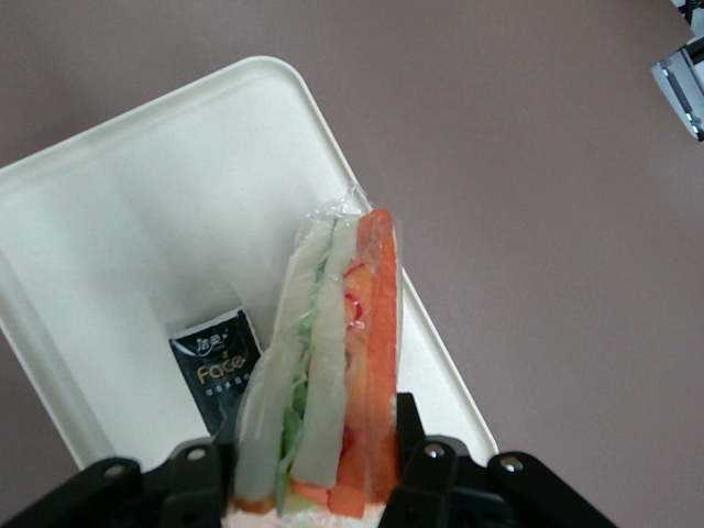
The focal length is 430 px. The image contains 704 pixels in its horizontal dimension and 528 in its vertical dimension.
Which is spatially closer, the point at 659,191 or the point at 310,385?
the point at 310,385

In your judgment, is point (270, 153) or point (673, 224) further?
point (673, 224)

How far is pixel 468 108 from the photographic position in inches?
13.75

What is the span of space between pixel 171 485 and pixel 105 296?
25.9cm

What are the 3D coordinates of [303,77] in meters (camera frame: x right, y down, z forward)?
(-0.043, -0.148, 0.333)

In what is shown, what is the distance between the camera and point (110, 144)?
31.3 cm

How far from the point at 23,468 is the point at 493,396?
35.1cm

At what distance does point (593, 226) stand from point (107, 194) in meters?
0.39

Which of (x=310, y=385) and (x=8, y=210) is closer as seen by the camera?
(x=310, y=385)

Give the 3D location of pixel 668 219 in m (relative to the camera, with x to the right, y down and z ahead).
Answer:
(0.274, -0.040, 0.369)

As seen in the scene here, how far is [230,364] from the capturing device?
0.945ft

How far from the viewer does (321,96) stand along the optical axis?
334mm

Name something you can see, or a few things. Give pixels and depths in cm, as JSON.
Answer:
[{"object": "sandwich", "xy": [326, 363], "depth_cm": 13.5}]

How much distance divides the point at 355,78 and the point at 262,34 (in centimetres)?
8.0

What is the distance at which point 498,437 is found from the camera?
34.3cm

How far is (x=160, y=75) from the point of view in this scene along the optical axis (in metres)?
0.32

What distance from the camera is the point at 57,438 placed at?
0.987 feet

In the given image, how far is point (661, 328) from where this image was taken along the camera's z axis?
0.36 metres
